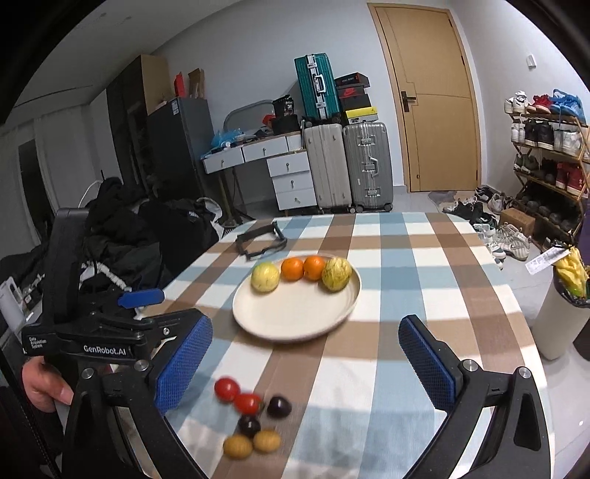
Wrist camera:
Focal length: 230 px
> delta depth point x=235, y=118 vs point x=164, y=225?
It's 121 centimeters farther away.
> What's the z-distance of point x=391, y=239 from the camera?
46 centimeters.
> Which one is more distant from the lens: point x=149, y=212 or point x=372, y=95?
Point x=372, y=95, I'd say.
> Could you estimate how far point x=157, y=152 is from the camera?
Roughly 178 centimeters from the viewpoint.
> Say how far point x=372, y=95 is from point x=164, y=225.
roughly 205 centimeters
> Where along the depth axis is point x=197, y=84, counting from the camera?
Approximately 174 centimeters.
